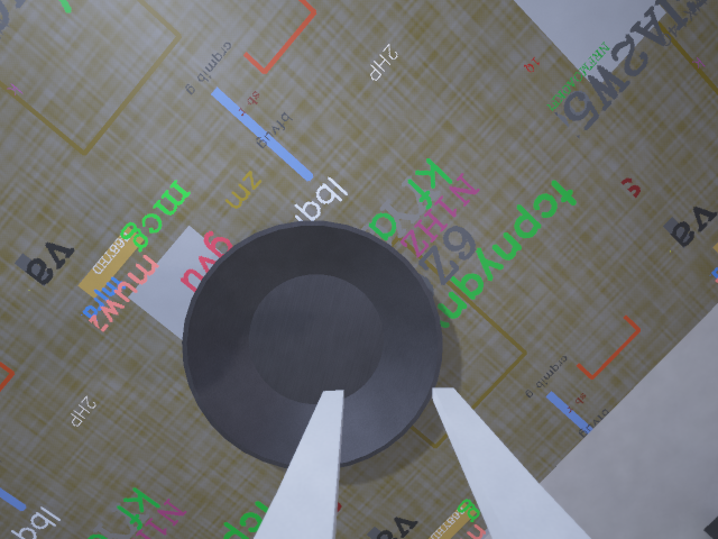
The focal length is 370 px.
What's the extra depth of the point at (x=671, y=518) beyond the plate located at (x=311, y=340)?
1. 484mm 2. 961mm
2
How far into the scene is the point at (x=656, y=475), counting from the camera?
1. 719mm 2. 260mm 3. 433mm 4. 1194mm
4
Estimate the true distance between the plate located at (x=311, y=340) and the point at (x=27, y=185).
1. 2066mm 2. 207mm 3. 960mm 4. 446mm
2
